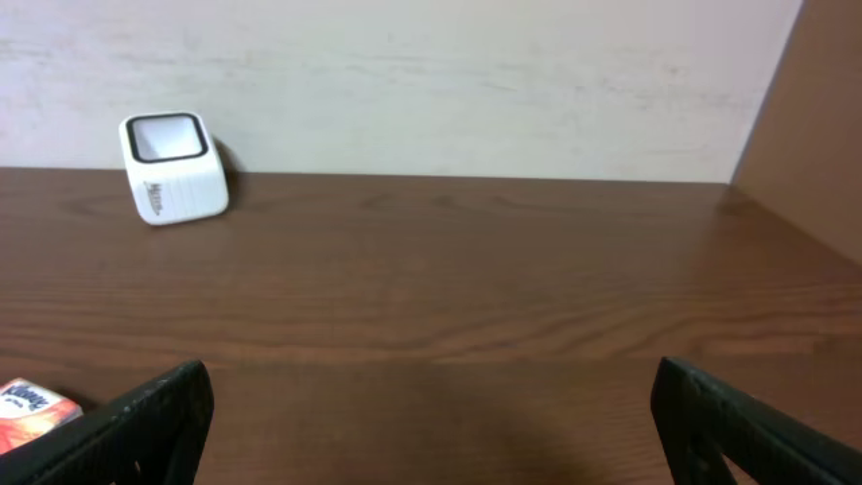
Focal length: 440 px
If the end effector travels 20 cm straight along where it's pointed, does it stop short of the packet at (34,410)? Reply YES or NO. NO
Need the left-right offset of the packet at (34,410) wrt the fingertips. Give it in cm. 21.1 cm left
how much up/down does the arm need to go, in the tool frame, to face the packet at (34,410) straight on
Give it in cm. 10.8 cm down
